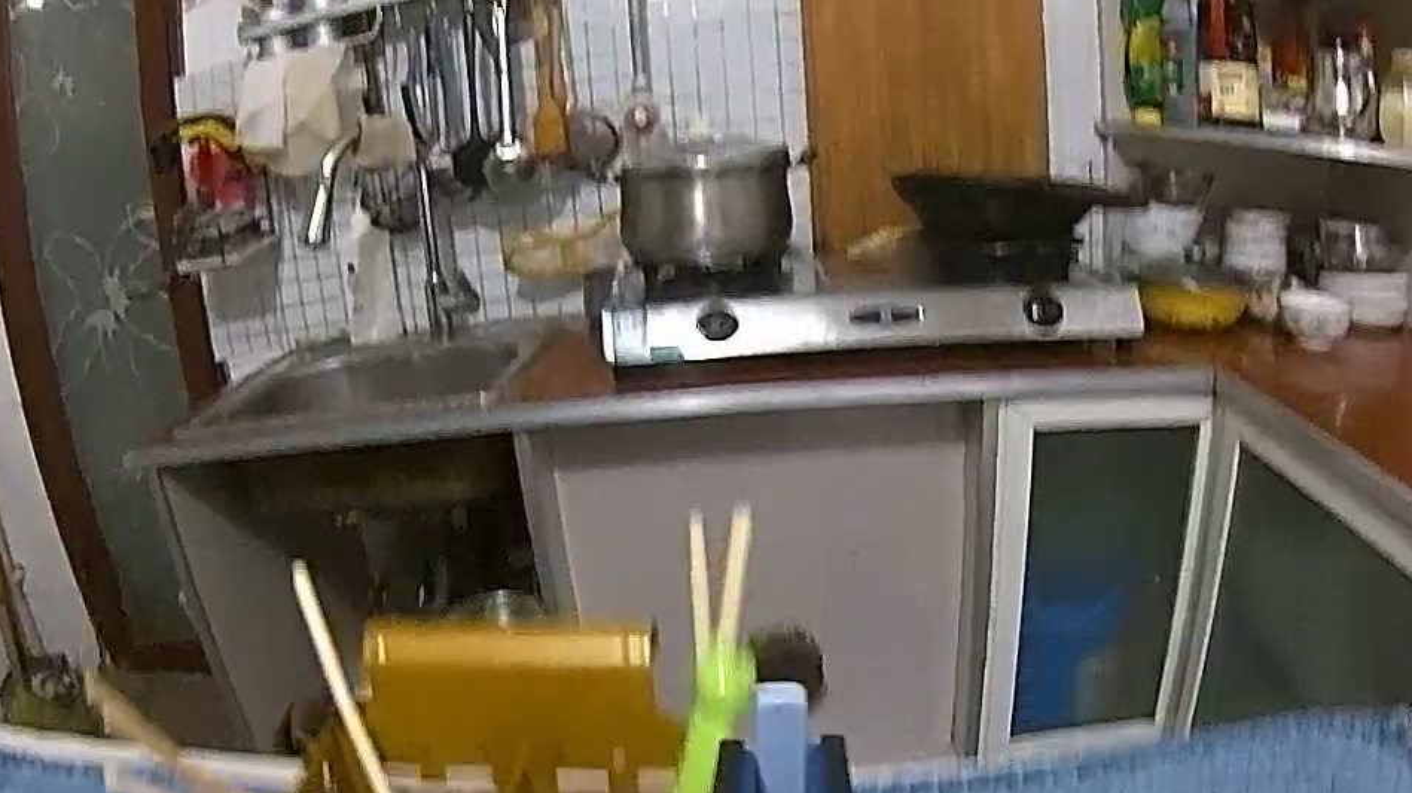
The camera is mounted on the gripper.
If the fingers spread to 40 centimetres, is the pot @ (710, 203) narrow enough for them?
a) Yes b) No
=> a) Yes
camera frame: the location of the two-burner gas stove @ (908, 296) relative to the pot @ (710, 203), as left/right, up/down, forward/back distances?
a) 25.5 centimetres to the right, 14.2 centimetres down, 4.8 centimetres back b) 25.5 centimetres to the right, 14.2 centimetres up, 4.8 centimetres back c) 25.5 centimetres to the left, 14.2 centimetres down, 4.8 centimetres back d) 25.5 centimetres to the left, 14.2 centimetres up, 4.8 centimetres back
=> a) 25.5 centimetres to the right, 14.2 centimetres down, 4.8 centimetres back
